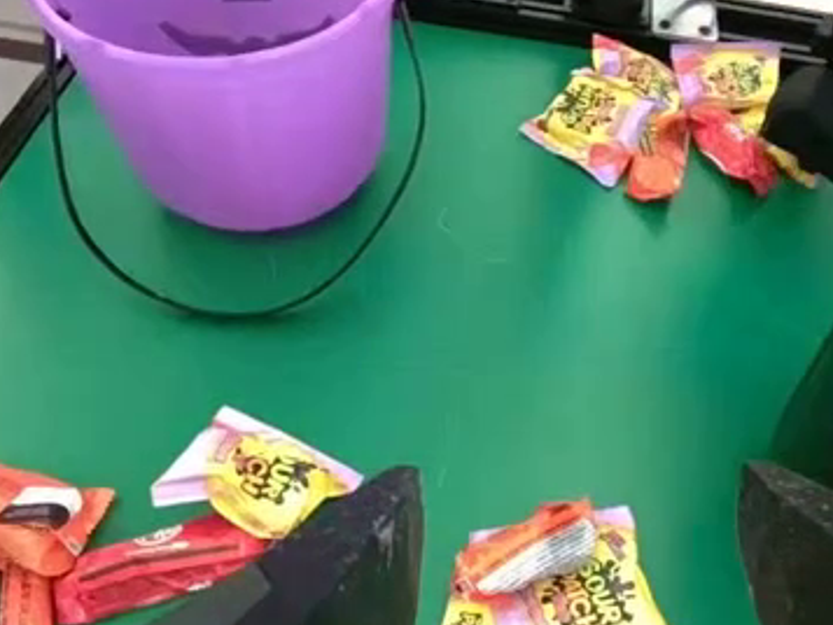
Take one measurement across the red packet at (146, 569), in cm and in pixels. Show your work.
Physical size ≈ 8.5 cm
Opposite edges: (55, 598), (255, 537)
Apparent size = √((255 − 55)² + (598 − 537)²) = 209 px
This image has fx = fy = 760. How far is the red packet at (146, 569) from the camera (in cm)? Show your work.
Distance from the camera = focal length × physical size / apparent size = 760 × 8.5 / 209 = 30.9 cm
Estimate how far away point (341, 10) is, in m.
0.451
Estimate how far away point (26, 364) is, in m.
0.386
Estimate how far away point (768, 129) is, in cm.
42.5
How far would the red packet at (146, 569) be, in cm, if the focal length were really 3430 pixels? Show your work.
Distance from the camera = focal length × physical size / apparent size = 3430 × 8.5 / 209 = 139.5 cm
